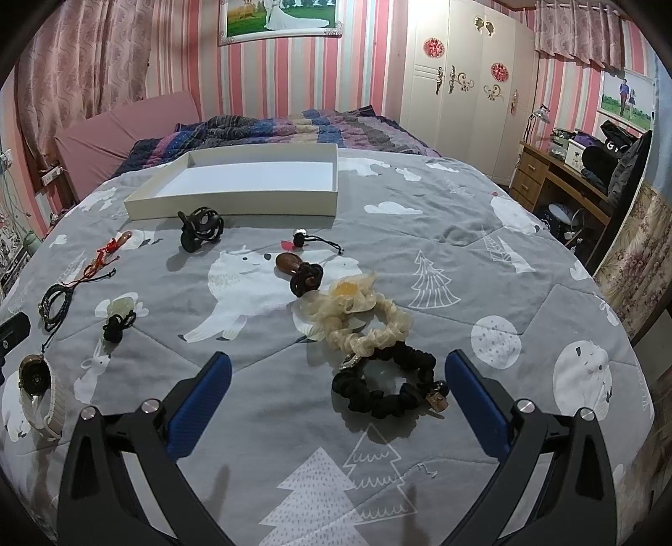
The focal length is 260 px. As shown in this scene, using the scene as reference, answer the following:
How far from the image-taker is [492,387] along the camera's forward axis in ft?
0.247

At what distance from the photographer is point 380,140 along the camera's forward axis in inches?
56.16

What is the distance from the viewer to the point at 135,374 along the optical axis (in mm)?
146

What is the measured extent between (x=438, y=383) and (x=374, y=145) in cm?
141.4

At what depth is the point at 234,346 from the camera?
0.587 ft

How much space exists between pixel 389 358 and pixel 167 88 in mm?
3125

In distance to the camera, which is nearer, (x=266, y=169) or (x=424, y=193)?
(x=424, y=193)

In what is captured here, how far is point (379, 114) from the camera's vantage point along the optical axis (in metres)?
2.539

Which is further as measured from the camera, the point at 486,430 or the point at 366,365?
the point at 366,365

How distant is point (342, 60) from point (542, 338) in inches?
120.33

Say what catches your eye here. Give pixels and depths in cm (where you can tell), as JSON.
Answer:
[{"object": "black scrunchie", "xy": [387, 387]}, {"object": "brown pendant", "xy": [294, 265]}, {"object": "cream scrunchie", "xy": [361, 319], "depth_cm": 20.6}]

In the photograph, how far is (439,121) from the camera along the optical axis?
2.057 meters

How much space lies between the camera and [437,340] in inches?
7.54

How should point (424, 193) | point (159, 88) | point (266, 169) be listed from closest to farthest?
point (424, 193), point (266, 169), point (159, 88)

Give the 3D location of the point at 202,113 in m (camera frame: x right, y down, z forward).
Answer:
(-1.592, -1.930, 2.327)

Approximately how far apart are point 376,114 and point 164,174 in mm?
2838

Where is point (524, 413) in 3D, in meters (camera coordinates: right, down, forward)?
(0.059, 0.043, 0.056)

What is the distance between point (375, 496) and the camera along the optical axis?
10.5 centimetres
